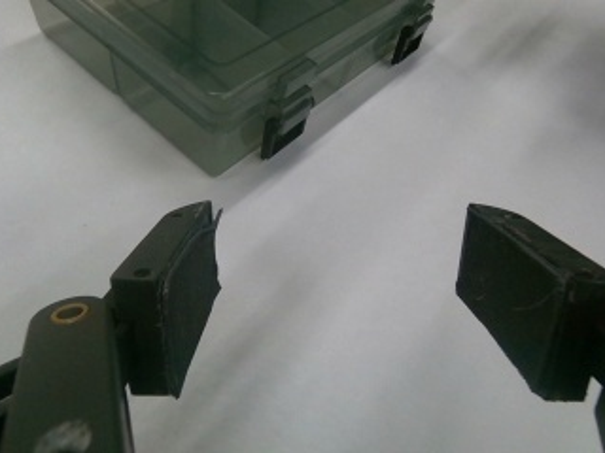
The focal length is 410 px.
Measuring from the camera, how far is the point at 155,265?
75mm

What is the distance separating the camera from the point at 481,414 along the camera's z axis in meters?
0.155

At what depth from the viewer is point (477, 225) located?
0.097 metres

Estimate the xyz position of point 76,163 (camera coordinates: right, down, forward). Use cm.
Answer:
(-9.6, -2.7, 17.2)

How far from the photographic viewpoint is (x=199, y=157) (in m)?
0.178

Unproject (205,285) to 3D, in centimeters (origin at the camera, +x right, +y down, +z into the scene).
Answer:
(-2.3, 1.4, 9.8)

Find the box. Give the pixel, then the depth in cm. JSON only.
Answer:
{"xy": [208, 65], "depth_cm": 20.8}

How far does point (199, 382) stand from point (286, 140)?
0.113m

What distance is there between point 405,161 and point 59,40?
182mm

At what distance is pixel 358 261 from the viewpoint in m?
0.178

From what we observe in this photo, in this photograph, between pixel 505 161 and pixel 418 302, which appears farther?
pixel 505 161

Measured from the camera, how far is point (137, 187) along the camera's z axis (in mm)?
172

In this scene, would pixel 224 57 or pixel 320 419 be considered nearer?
pixel 320 419

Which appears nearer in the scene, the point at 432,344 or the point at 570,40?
the point at 432,344

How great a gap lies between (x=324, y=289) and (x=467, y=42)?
0.747ft

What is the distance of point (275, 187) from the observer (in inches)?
7.42

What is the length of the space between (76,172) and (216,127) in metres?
0.067

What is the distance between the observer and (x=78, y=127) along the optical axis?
181mm
